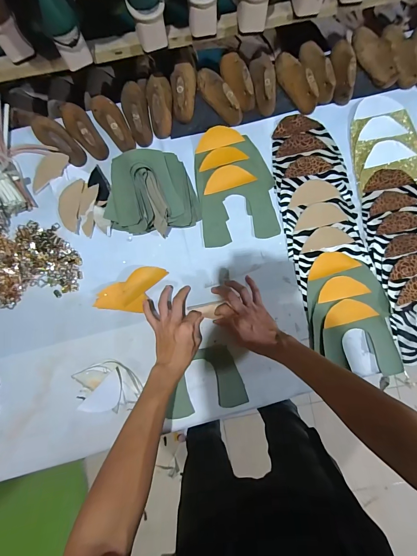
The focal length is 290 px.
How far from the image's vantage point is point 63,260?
0.590 meters

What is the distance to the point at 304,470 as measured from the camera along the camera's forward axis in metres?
0.528

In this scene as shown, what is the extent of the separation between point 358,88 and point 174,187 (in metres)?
0.475

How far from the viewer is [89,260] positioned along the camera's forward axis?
0.596 meters

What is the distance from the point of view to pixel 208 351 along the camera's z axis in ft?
1.875

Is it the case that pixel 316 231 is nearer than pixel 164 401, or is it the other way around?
pixel 164 401

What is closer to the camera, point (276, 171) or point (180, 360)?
point (180, 360)

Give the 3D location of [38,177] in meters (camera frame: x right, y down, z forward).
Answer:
(-0.354, -0.210, 0.596)

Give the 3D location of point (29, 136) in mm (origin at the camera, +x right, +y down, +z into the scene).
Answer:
(-390, -309, 624)

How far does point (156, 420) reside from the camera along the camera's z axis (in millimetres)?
418

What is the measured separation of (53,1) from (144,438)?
2.017 ft

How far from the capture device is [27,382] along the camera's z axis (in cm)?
56.7

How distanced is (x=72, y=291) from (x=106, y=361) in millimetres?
159

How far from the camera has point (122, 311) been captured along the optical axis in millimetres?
568

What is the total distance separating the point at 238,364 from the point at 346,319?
23.5 cm

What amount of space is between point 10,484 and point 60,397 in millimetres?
501

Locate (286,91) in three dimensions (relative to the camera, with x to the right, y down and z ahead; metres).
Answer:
(0.165, -0.396, 0.607)

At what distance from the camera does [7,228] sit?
0.595 metres

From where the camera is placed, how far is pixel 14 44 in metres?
0.469

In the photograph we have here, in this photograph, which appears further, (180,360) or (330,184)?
(330,184)

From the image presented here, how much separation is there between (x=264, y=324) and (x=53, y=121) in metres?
0.599
